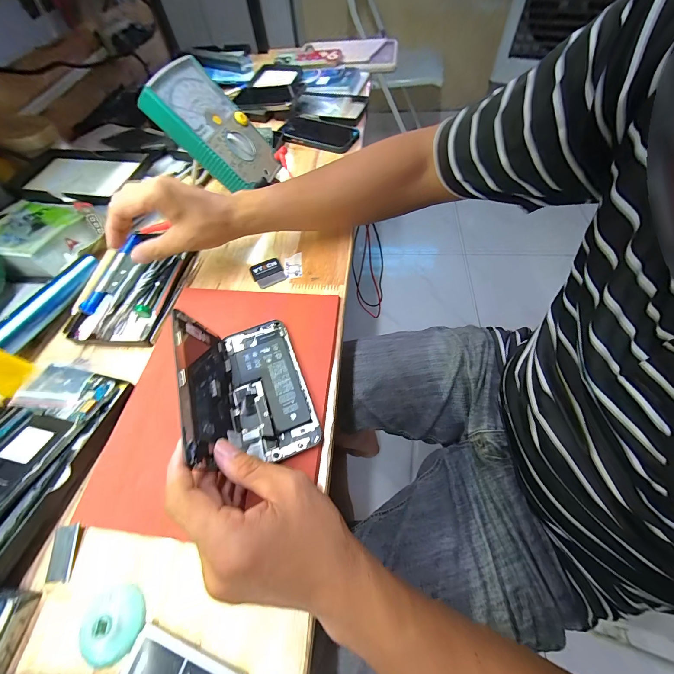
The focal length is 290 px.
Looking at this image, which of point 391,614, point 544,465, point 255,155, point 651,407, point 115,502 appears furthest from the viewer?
point 255,155

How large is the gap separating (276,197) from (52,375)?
0.30m

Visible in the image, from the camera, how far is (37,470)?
0.24 m

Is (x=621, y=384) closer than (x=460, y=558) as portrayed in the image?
Yes

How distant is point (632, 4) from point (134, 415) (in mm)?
484

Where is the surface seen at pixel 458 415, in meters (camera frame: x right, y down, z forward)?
(0.178, 0.116, 0.422)

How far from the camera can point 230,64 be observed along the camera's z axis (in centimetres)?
75.5

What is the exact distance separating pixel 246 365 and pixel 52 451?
17.4 cm

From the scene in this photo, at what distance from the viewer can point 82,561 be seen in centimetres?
22.1

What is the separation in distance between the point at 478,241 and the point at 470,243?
38mm

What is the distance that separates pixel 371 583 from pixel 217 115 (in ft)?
1.73

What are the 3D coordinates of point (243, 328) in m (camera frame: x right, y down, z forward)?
(-0.102, -0.010, 0.314)

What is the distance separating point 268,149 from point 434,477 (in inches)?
22.10

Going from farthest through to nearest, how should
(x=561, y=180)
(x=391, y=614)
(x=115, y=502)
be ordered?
(x=561, y=180) > (x=115, y=502) > (x=391, y=614)

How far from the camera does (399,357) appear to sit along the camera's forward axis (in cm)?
43.1

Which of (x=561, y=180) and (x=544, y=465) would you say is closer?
(x=561, y=180)

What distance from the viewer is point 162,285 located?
0.36 meters

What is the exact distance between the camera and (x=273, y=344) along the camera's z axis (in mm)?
300

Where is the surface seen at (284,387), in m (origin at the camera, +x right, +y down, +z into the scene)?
(-0.050, 0.048, 0.274)

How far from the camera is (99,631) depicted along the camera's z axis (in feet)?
0.64

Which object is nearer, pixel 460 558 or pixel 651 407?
pixel 651 407

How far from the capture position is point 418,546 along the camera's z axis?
1.182 ft

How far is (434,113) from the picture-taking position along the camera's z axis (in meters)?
1.92
